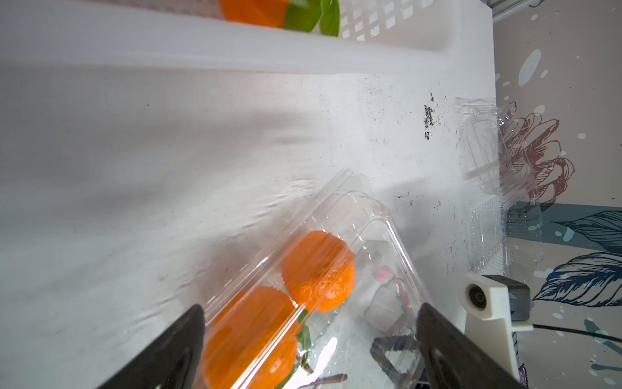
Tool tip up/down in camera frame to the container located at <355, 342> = down
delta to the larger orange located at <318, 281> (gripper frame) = 6 millimeters to the right, then 41 millimeters down, then 53 millimeters forward
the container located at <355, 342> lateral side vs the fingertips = right
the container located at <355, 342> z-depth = 247 millimeters
